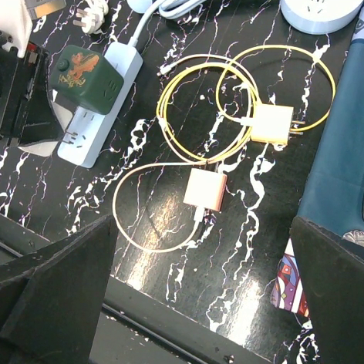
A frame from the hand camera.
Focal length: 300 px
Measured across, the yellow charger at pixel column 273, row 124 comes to 4.3 centimeters.
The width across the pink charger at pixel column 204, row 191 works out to 4.3 centimeters.
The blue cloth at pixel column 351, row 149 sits 33.6 centimeters from the camera.
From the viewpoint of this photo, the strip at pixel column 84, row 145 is 39.0 centimeters away.
